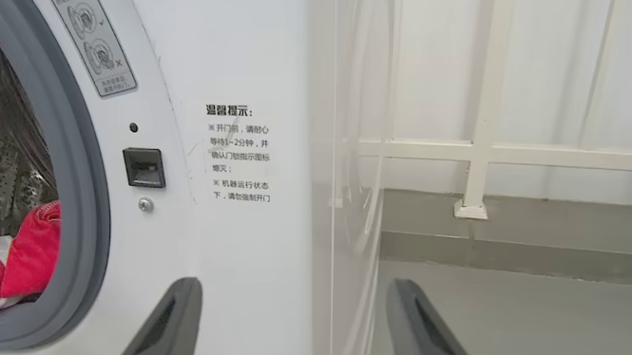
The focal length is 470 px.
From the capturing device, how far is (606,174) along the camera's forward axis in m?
1.150

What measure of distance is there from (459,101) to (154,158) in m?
0.963

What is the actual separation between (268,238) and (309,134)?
0.183 ft

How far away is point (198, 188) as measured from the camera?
0.738ft

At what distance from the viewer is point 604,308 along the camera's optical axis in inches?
35.72

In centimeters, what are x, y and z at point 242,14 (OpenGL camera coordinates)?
(-3.0, 6.5, -19.7)

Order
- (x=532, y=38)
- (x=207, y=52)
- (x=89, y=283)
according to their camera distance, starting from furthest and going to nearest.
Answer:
1. (x=532, y=38)
2. (x=89, y=283)
3. (x=207, y=52)

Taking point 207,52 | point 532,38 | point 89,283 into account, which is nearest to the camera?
point 207,52

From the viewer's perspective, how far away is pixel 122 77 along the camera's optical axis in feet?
0.774

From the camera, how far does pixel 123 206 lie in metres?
0.263

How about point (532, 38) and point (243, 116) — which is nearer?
point (243, 116)

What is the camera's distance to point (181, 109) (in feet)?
0.702

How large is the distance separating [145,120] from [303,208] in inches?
3.76

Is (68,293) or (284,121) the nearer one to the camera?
(284,121)

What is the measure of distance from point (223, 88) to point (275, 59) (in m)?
0.026

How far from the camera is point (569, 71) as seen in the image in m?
1.066

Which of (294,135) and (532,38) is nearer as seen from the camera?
(294,135)

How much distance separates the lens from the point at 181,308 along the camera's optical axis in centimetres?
8.9

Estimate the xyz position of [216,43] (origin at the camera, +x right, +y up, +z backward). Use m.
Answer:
(-0.043, 0.056, -0.202)

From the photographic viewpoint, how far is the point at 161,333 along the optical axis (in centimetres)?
8.5

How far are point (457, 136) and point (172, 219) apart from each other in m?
0.969

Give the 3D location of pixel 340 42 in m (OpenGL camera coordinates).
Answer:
(0.011, 0.065, -0.240)

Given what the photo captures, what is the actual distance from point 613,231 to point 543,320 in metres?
0.329
